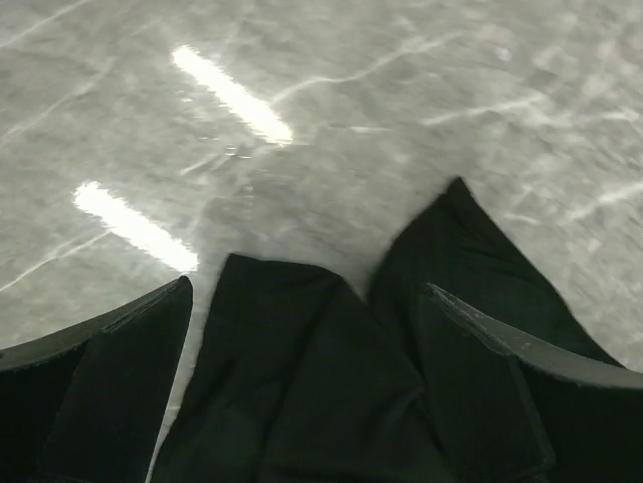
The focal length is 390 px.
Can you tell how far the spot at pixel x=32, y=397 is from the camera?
6.8 cm
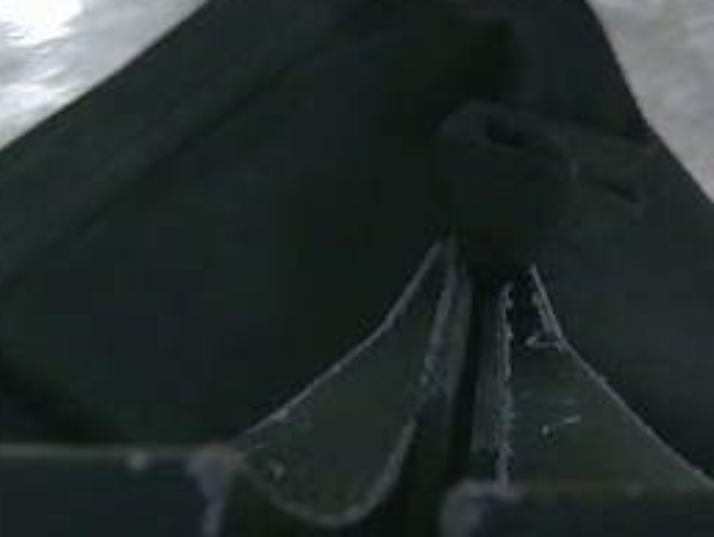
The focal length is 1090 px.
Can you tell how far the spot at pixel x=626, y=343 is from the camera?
20.1 cm
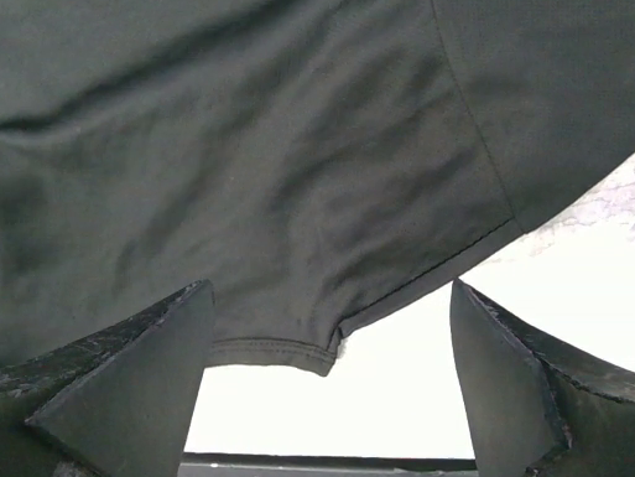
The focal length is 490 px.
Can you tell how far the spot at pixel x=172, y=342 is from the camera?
11.7 cm
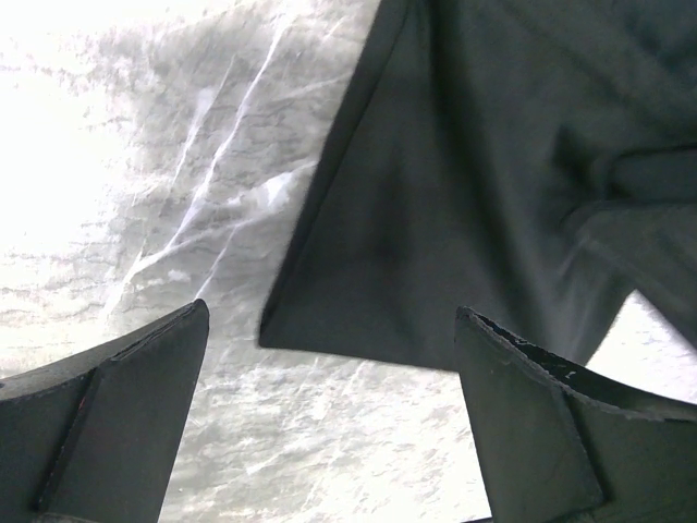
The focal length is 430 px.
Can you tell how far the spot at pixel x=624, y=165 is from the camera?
23.3 cm
